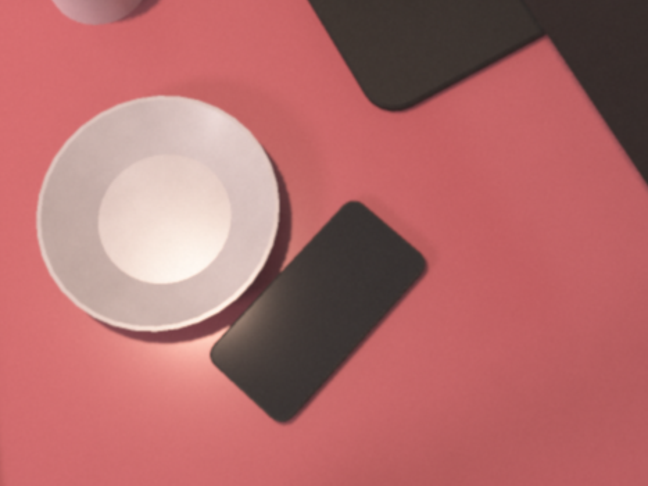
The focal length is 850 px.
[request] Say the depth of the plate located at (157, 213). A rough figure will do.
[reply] 25 in
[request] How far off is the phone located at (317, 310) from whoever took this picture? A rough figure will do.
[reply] 24 in
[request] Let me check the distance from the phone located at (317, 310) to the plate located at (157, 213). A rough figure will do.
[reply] 5 in
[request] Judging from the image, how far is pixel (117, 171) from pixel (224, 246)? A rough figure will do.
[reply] 4 in
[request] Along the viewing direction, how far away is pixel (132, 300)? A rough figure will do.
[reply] 24 in
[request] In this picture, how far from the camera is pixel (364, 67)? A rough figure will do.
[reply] 25 in
